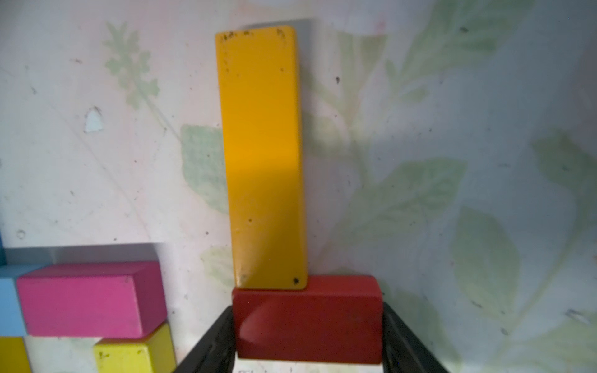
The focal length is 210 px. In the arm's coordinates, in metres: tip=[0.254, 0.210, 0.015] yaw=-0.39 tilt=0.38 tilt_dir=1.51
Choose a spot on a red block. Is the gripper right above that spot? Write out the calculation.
Red block: pixel (320, 323)
Where the gripper would land: (309, 311)
Error right in the picture ≈ 0.005 m
Error up in the picture ≈ 0.003 m
Picture right, in the arm's axes = (cos(yaw), sin(yaw)) = (cos(-0.39), sin(-0.39)) = (0.925, -0.380)
Picture up, in the arm's axes = (-sin(yaw), cos(yaw)) = (0.380, 0.925)
Move = error right · picture right + error up · picture up = 0.005 · (0.925, -0.380) + 0.003 · (0.380, 0.925) = (0.006, 0.001) m
Target = tip + move = (0.254, 0.210) + (0.006, 0.001) = (0.260, 0.211) m
Distance to move = √(0.006² + 0.001²) = 0.006 m
Lined up (within 0.02 m)? 0.006 < 0.02, so yes
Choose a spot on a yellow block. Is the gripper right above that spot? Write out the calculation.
Yellow block: pixel (258, 57)
Where the gripper would land: (309, 311)
Error right in the picture ≈ -0.018 m
Error up in the picture ≈ 0.096 m
Picture right, in the arm's axes = (cos(yaw), sin(yaw)) = (cos(-0.39), sin(-0.39)) = (0.925, -0.380)
Picture up, in the arm's axes = (-sin(yaw), cos(yaw)) = (0.380, 0.925)
Move = error right · picture right + error up · picture up = -0.018 · (0.925, -0.380) + 0.096 · (0.380, 0.925) = (0.020, 0.096) m
Target = tip + move = (0.254, 0.210) + (0.020, 0.096) = (0.274, 0.306) m
Distance to move = √(0.020² + 0.096²) = 0.098 m
Lined up (within 0.02 m)? 0.098 ≥ 0.02, so no
